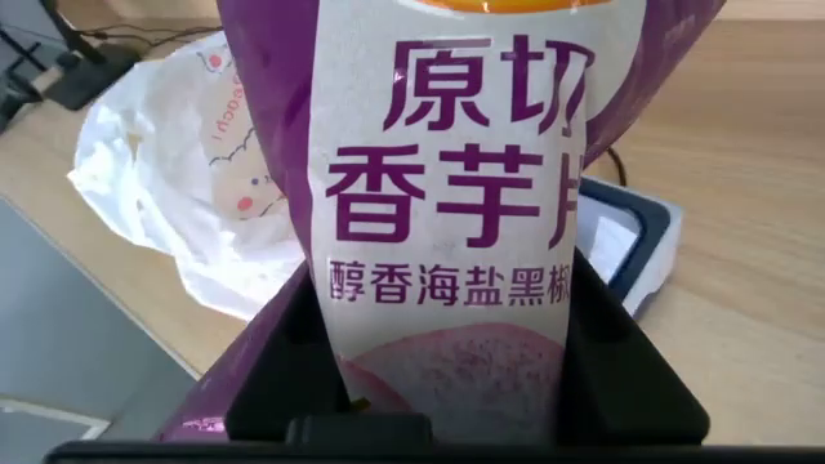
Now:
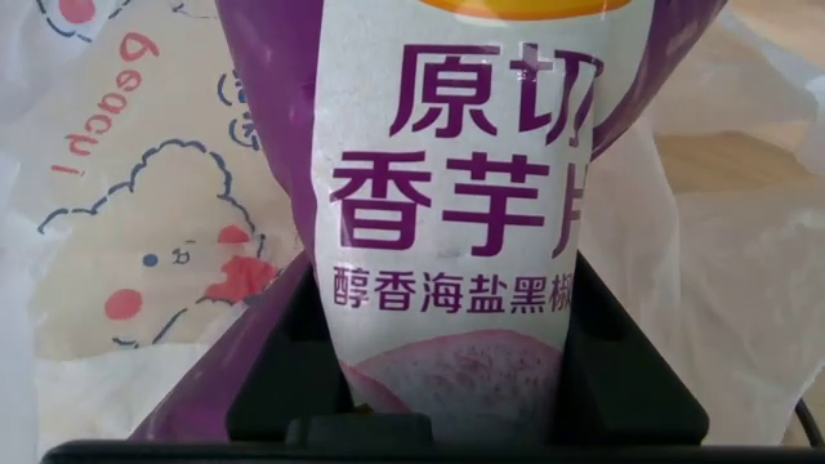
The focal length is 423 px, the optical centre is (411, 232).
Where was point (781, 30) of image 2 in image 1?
out of view
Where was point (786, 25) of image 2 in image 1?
out of view
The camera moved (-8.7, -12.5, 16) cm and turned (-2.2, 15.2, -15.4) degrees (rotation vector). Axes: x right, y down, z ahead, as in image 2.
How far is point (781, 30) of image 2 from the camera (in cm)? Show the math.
Same point in image 1: out of view, so can't triangulate
Estimated depth ≈ 24.4 cm
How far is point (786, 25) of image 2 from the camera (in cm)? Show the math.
Same point in image 1: out of view, so can't triangulate
Estimated depth ≈ 24.2 cm
